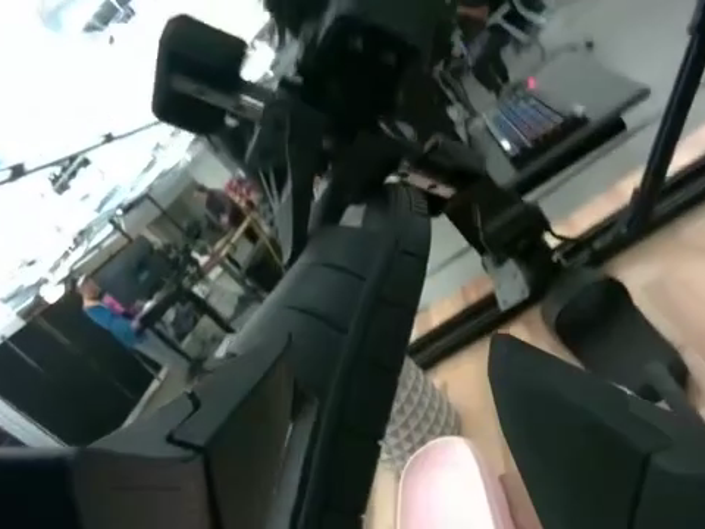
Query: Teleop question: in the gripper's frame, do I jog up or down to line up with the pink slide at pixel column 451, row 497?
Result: down
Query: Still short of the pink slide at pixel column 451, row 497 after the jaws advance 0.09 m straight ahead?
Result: yes
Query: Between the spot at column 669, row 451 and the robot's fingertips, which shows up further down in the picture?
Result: the spot at column 669, row 451
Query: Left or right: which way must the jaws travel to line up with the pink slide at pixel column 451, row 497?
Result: right
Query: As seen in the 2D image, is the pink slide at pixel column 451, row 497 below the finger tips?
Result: yes
